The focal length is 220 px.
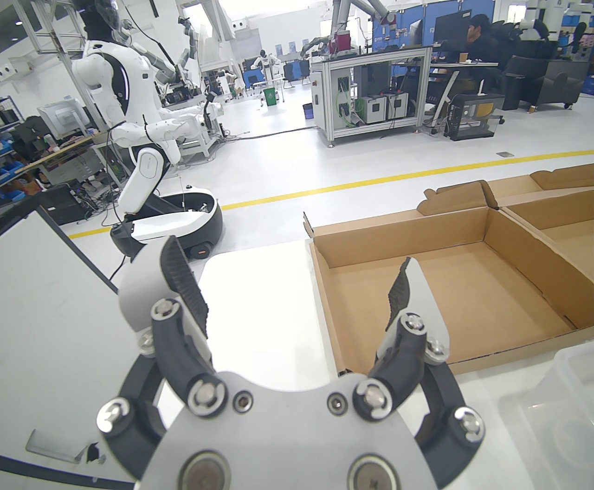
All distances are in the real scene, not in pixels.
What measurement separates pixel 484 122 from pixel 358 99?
1.47 metres

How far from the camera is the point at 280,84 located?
5623mm

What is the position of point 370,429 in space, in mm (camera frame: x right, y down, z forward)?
(21, 46, 53)

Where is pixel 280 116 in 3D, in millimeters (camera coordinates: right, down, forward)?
(-148, -2539, 4244)

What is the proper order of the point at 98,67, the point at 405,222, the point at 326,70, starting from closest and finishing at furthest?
the point at 405,222 → the point at 98,67 → the point at 326,70

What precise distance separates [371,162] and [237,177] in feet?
4.89

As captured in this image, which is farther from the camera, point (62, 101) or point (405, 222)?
point (62, 101)

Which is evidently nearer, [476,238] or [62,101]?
[476,238]

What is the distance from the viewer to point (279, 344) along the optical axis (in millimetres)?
322

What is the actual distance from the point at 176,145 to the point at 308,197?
110.2cm

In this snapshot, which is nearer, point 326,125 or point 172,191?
point 172,191

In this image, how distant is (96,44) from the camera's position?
0.89m

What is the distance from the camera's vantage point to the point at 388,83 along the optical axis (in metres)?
2.92

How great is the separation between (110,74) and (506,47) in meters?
3.78

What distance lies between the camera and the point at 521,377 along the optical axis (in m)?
0.23

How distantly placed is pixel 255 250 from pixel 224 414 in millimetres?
441

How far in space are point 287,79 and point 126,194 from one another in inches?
237.08

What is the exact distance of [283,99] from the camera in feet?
17.20

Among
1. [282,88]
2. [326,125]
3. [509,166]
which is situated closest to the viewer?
[509,166]

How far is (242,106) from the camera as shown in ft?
17.31

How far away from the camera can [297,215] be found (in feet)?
5.95

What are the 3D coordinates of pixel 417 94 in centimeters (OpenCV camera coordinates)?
(158.2, -187.7, 260.4)

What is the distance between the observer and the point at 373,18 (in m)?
2.59
